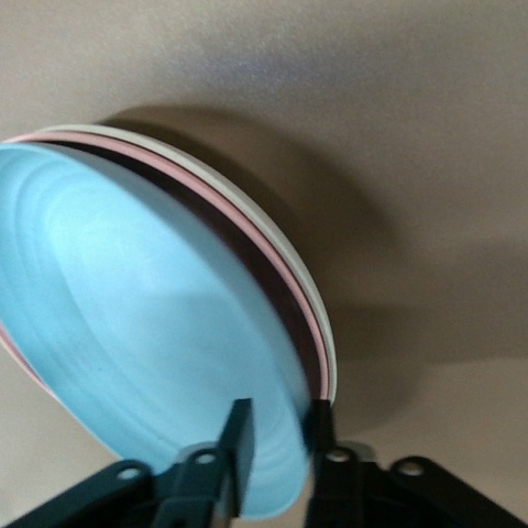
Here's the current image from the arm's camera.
**Give a pixel on the light blue plate, and its distance along the optical axis in inches.**
column 130, row 308, 8.0 inches

**What is the distance that the fingertips are from the beige plate at pixel column 266, row 223?**
3.0 inches

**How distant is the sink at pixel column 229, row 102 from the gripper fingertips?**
no sink in this image

